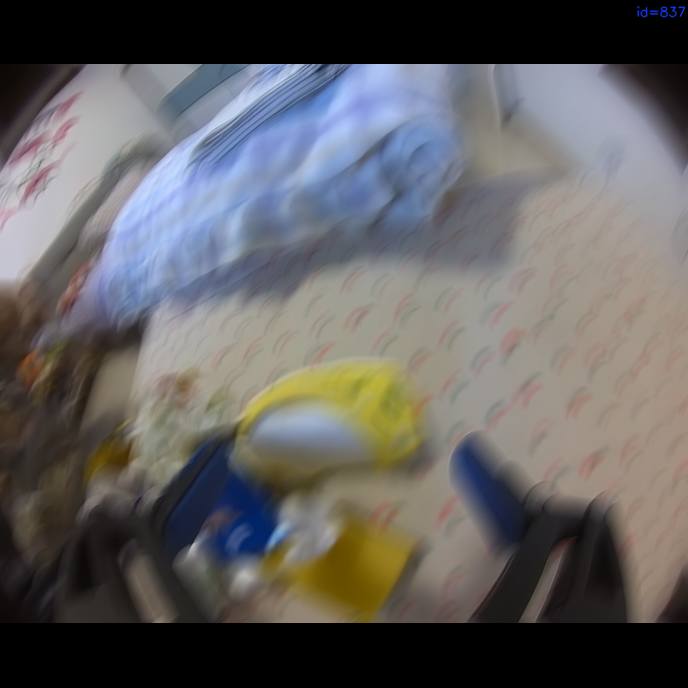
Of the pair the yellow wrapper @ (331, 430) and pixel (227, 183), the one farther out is pixel (227, 183).
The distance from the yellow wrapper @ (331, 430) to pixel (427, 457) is 8cm.
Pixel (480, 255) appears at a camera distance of 21cm.
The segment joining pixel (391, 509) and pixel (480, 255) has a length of 22cm.
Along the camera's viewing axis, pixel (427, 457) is 16cm out.
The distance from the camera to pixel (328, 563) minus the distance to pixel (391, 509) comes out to -3cm.
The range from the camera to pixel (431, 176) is 16cm.
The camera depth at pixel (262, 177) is 19cm.
